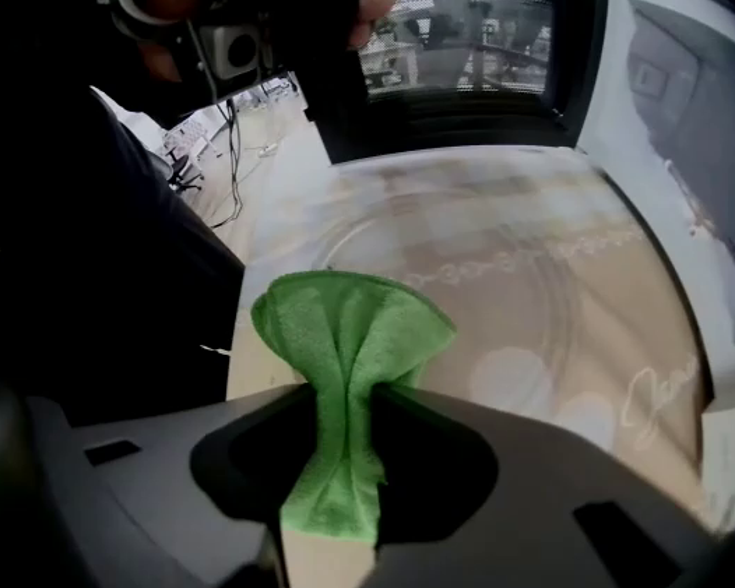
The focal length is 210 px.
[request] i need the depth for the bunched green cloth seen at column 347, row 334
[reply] 10.2 cm
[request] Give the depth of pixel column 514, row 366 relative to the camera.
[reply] 13.6 cm
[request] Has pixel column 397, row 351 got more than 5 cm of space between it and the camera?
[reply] Yes
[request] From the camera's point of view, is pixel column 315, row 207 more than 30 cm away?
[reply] No
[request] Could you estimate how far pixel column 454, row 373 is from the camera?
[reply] 14.4 cm
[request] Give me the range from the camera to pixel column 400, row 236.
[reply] 20.1 cm
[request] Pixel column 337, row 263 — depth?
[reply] 20.3 cm
